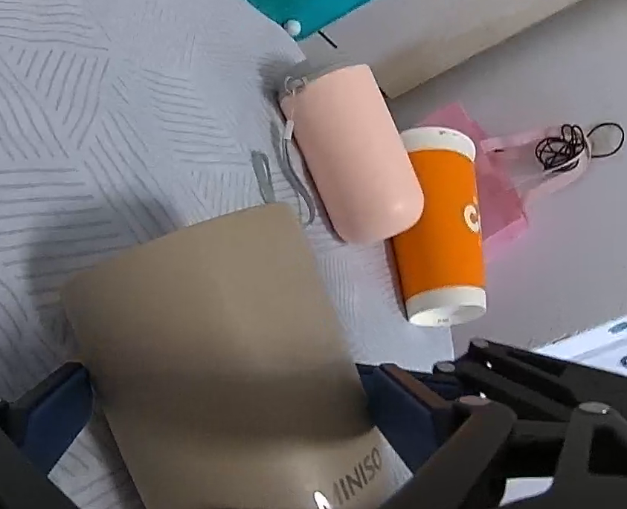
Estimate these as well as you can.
Of pixel (288,143) and pixel (467,265), which one is farther from the camera?
Answer: The more distant is pixel (467,265).
Find the pink bottle. Give the pixel, then the depth in cm.
Answer: (349,163), 32.3 centimeters
